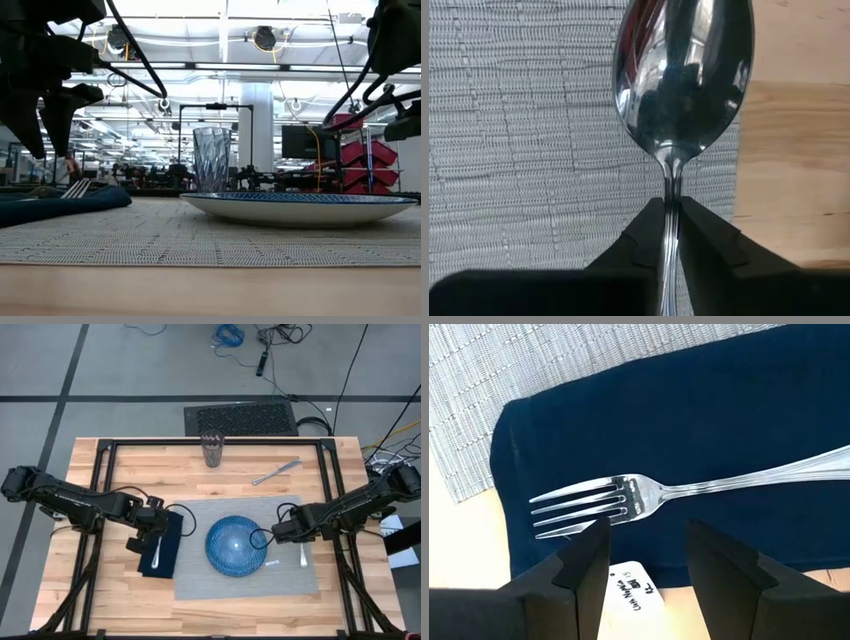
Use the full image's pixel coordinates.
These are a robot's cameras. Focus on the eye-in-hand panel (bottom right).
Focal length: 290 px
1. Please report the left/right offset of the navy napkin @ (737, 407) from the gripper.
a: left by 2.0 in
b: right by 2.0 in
b
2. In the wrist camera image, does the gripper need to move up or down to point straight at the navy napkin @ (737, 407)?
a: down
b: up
b
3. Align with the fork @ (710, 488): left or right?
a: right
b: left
a
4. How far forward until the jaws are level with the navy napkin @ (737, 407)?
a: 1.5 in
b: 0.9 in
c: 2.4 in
c
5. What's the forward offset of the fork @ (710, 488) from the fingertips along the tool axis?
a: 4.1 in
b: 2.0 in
b
